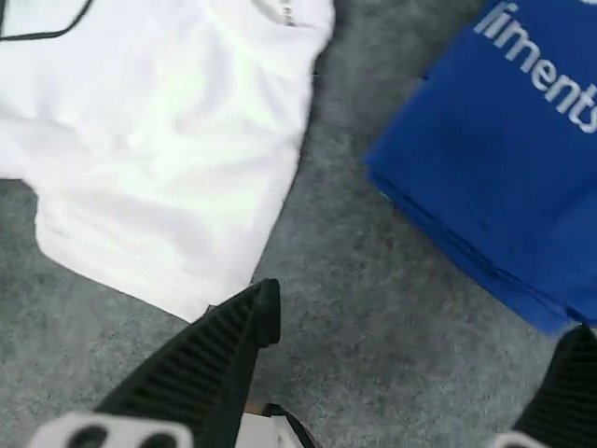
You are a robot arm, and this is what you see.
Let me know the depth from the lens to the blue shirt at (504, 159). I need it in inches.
7.7 inches

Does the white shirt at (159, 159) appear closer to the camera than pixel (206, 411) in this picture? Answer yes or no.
no

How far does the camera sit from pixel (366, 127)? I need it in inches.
9.7 inches

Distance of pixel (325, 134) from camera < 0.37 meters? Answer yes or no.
yes

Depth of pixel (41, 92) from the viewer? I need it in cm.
23.5 centimeters

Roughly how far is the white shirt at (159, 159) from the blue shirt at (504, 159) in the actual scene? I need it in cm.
18.4 centimeters

